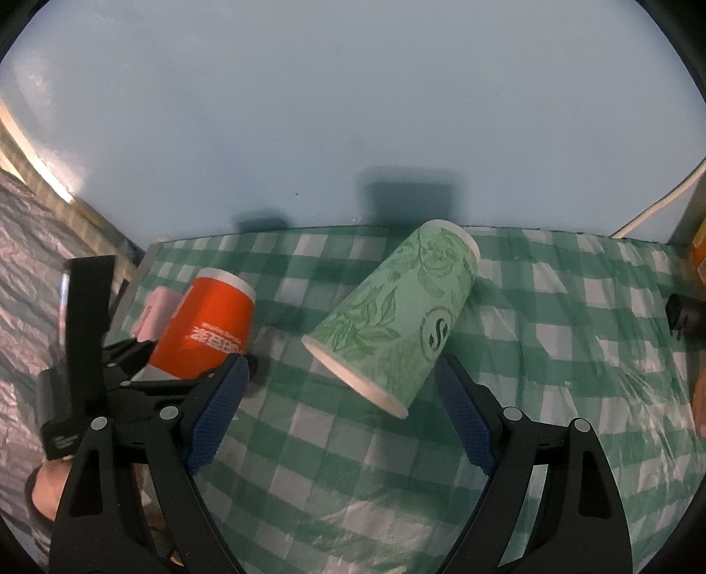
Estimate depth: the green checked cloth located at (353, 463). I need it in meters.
Approximately 0.176 meters
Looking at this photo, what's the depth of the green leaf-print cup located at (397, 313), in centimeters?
Approximately 14.8 centimeters
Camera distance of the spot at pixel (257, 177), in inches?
Approximately 10.7 inches
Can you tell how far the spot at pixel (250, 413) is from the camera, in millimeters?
Approximately 223 millimeters
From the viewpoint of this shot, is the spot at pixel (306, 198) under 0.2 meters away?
No
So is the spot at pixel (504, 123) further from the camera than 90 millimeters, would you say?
Yes
